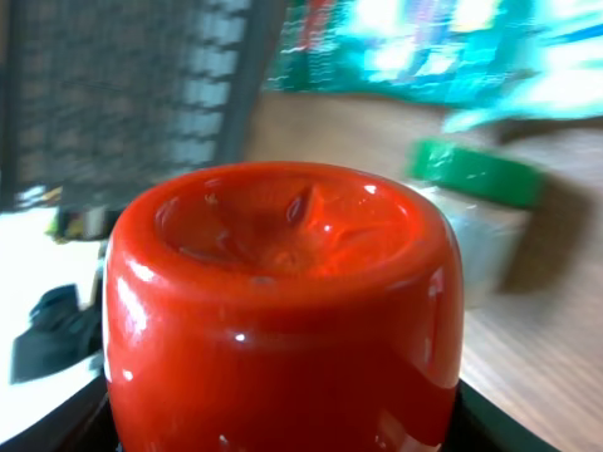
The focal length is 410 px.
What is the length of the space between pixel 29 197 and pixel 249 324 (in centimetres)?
44.2

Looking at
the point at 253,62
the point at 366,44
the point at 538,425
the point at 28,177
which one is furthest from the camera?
the point at 253,62

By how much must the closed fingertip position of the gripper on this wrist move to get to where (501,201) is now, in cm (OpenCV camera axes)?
(10.8, -4.7, 12.0)

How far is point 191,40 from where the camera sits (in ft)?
1.416

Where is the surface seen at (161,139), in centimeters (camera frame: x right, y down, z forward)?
(-16.1, -9.9, 46.0)

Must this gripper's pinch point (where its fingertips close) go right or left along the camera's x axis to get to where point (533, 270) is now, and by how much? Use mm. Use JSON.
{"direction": "right", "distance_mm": 135}

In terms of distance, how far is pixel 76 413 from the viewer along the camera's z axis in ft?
0.205

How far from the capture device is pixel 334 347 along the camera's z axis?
0.064 meters

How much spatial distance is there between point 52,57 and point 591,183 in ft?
1.406

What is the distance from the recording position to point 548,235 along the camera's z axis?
23.0cm

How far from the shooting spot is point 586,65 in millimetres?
183

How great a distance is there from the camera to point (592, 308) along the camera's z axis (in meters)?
0.212

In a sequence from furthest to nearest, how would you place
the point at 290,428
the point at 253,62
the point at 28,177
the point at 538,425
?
the point at 253,62
the point at 28,177
the point at 538,425
the point at 290,428

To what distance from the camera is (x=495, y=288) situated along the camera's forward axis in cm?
25.1

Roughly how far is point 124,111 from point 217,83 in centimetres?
11.2

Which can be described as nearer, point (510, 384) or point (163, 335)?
point (163, 335)

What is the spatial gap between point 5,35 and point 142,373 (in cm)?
40.0

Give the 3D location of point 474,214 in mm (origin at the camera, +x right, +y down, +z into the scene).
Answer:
(87, -6, 211)

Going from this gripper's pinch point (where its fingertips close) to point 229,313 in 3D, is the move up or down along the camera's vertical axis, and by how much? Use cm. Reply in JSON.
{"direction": "up", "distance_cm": 2.1}

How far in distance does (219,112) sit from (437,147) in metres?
0.337

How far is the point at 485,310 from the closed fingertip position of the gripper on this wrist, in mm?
201

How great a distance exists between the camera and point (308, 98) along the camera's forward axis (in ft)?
1.368

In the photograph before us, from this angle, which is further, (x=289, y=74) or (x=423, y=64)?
(x=289, y=74)

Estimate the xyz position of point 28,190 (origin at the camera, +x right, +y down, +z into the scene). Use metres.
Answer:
(-0.281, -0.037, 0.401)

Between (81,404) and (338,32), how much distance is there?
353 millimetres

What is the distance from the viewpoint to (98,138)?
16.48 inches

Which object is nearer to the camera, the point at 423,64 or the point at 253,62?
the point at 423,64
